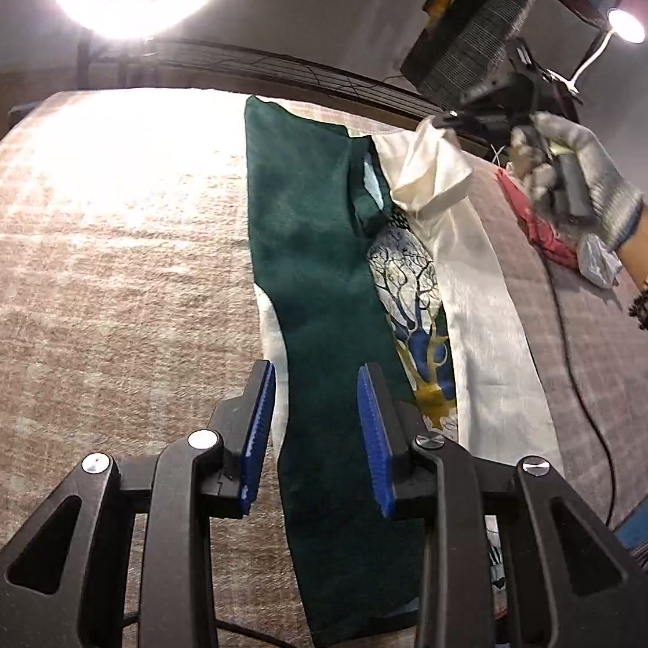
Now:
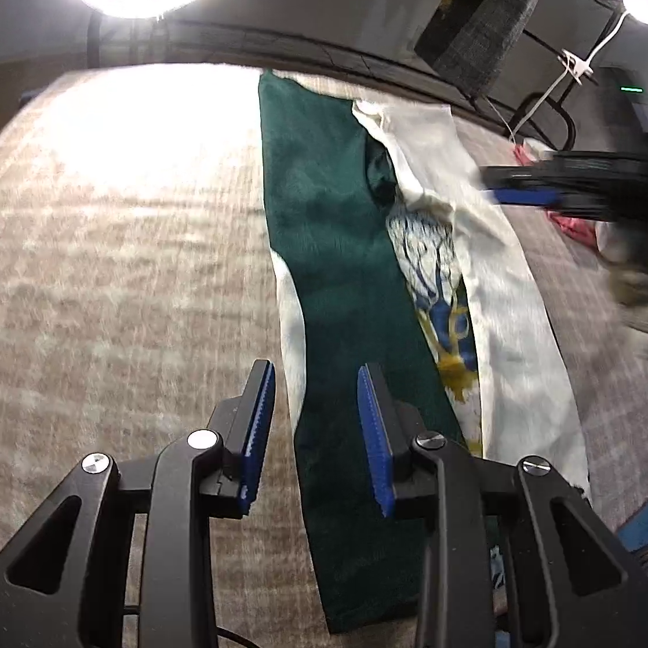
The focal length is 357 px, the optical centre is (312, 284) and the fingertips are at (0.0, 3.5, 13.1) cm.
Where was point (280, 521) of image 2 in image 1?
[265, 543]
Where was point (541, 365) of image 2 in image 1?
[519, 388]
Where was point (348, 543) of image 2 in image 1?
[331, 561]
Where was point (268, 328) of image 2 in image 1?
[252, 359]
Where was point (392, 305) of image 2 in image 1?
[371, 336]
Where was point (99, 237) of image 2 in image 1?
[88, 266]
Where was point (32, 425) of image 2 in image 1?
[27, 450]
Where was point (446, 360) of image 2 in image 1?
[423, 389]
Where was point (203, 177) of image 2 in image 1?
[188, 207]
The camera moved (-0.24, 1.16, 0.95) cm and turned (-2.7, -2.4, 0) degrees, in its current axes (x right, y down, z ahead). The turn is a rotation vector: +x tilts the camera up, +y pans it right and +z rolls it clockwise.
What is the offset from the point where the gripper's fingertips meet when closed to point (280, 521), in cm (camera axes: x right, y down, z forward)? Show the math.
Same point in image 1: (265, 543)
Lens distortion: too large to triangulate
Estimated depth ≈ 16.9 cm
Right of the camera ≈ -1.9 cm
Down from the camera ≈ 13.4 cm
Offset = (right, down, depth) - fingertips = (-1.9, 13.4, 16.9) - (0.0, 3.5, 13.1) = (-1.9, 9.9, 3.8) cm
If I closed now, would that point be between the fingertips? no
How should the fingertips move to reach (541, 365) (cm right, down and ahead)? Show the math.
Same point in image 1: (519, 388)
Lens distortion: too large to triangulate
Estimated depth ≈ 27.6 cm
Right of the camera ≈ 21.3 cm
Down from the camera ≈ 7.5 cm
Offset = (right, down, depth) - fingertips = (21.3, 7.5, 27.6) - (0.0, 3.5, 13.1) = (21.3, 4.0, 14.5) cm
If I closed now, would that point be between the fingertips? no
